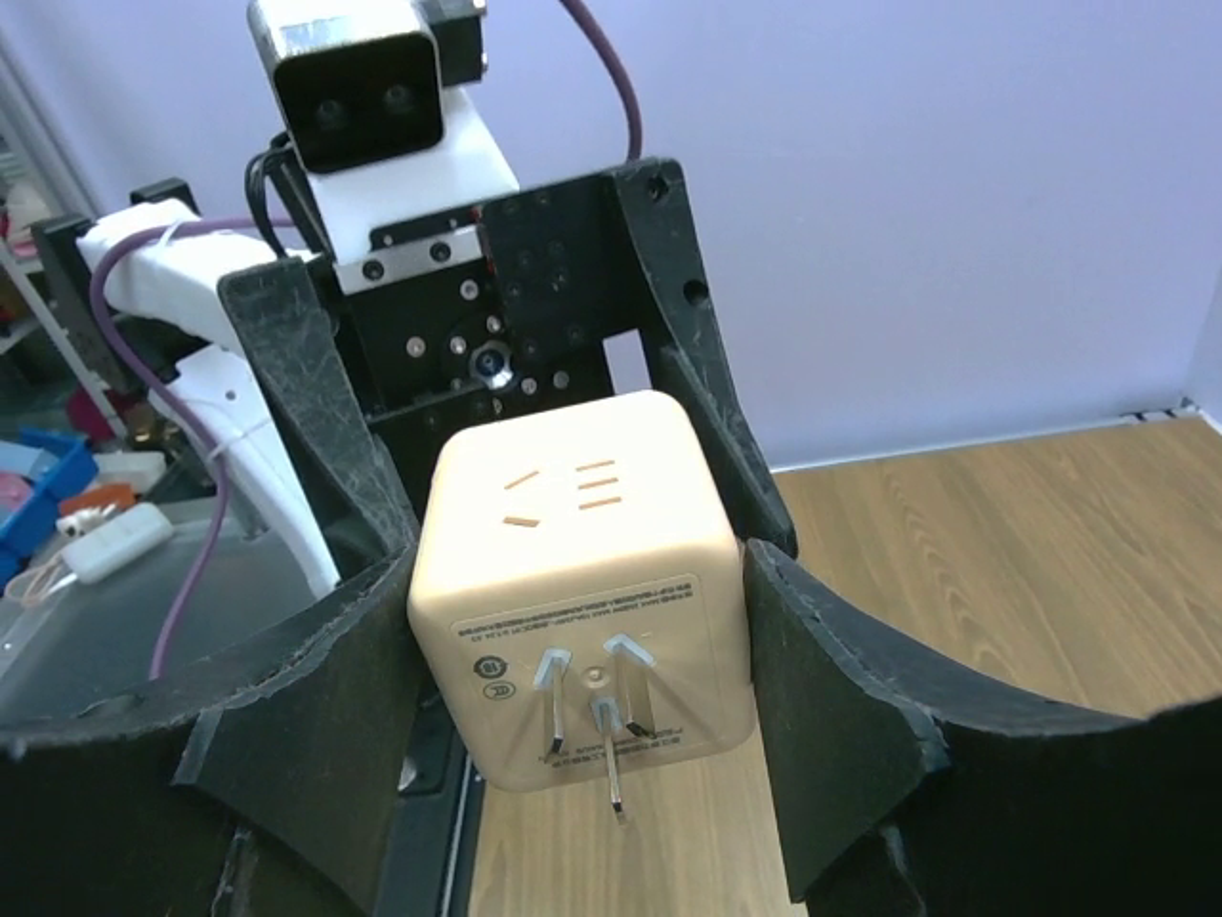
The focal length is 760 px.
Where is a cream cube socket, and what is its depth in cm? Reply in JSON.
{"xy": [579, 612], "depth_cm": 12.4}
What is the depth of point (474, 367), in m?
0.239
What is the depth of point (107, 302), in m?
0.456
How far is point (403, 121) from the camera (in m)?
0.209
